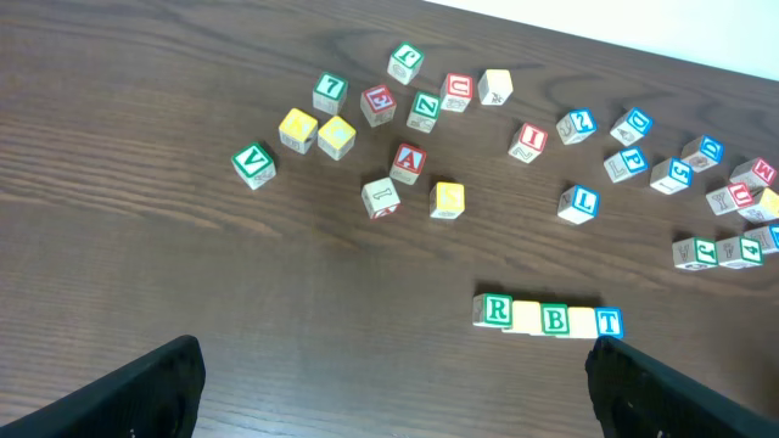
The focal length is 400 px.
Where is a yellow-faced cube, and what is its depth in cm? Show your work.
Position in the image: (298, 125)
Edges: (289, 146), (307, 114)
Span in the image = sqrt((307 - 289)^2 + (146 - 114)^2) = 37 px
True span: about 3.9 cm
Depth = focal length * true span / span in the image = 400 * 3.9 / 37 = 42.2 cm
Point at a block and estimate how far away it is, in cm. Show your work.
Position in the image: (579, 200)
Edges: (561, 196), (596, 213)
Span in the image = sqrt((596 - 561)^2 + (213 - 196)^2) = 39 px
True span: about 4.1 cm
Depth = focal length * true span / span in the image = 400 * 4.1 / 39 = 42.1 cm
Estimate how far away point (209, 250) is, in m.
0.39
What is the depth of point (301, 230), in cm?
40.8
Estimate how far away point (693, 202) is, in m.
0.51
